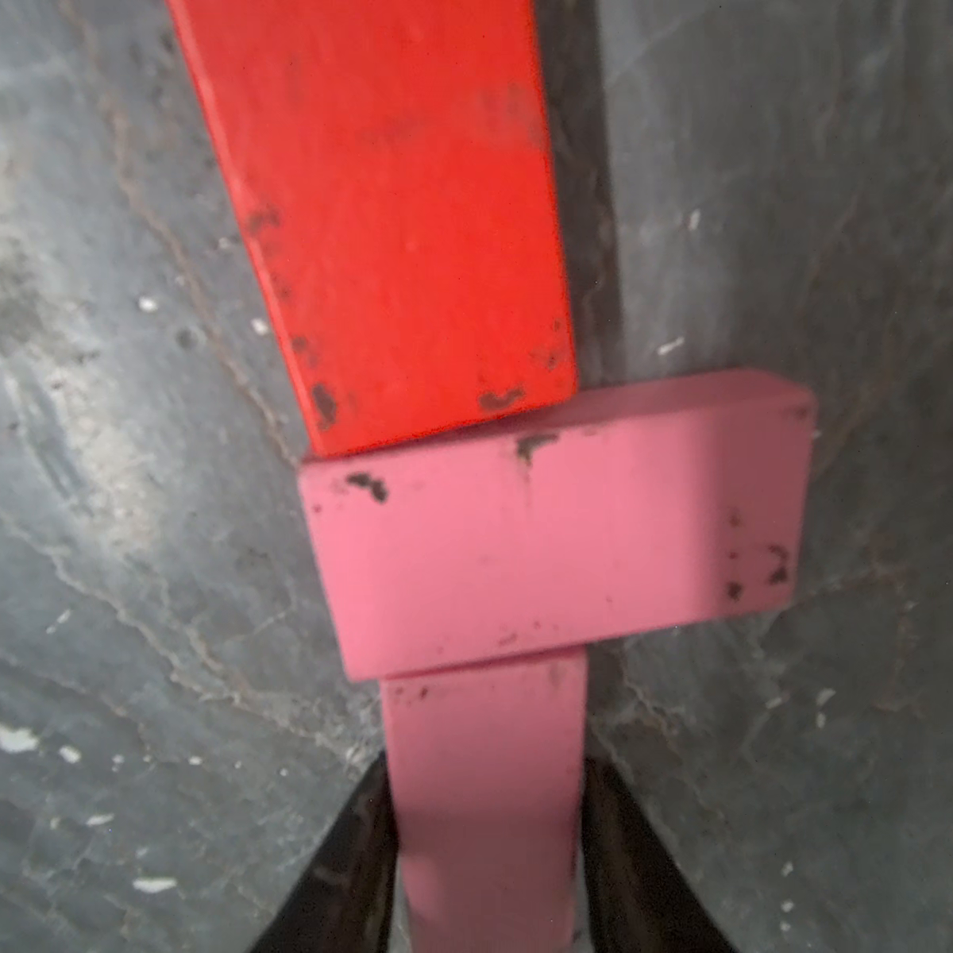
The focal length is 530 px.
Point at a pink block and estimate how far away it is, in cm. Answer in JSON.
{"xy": [487, 823], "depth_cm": 7.9}
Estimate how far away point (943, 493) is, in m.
0.090
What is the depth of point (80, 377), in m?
0.068
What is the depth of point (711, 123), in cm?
6.6
